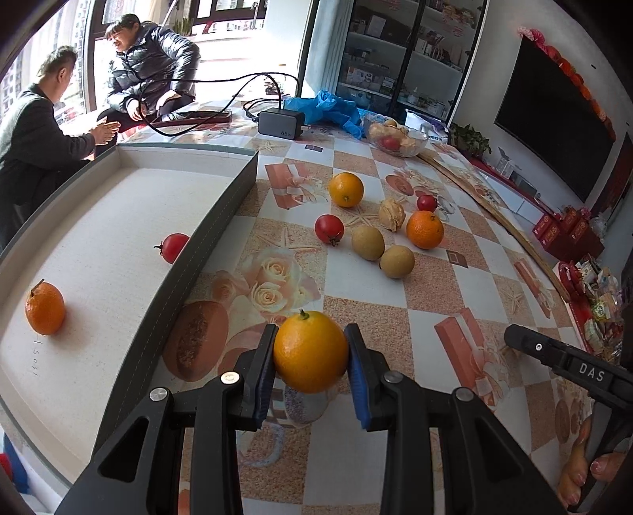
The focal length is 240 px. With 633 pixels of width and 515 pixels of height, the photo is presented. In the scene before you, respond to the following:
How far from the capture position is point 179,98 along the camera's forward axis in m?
0.831

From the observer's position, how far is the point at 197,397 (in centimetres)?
6.9

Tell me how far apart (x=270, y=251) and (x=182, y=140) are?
0.280 m

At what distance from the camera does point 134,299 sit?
13.1 cm

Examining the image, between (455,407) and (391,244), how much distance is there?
17.1 centimetres

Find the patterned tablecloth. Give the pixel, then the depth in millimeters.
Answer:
(454, 277), 202 millimeters

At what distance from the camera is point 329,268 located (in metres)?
0.181

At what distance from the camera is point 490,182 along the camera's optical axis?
1603 millimetres

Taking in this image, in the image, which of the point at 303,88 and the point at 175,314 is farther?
the point at 303,88

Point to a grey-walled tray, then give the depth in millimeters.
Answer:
(203, 239), 147 millimeters

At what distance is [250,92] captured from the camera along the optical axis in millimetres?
1038

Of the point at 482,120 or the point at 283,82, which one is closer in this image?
the point at 283,82

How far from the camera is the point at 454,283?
19.7cm

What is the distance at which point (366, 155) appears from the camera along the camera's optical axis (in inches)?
13.71

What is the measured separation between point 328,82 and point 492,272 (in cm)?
157.5

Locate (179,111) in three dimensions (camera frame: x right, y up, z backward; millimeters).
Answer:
(-281, 339, -384)

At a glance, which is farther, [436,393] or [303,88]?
[303,88]

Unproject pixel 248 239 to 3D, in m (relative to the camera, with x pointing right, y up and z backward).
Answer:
(-0.048, 0.024, -0.185)

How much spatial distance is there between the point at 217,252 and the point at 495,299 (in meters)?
0.262

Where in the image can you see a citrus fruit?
[311, 350]
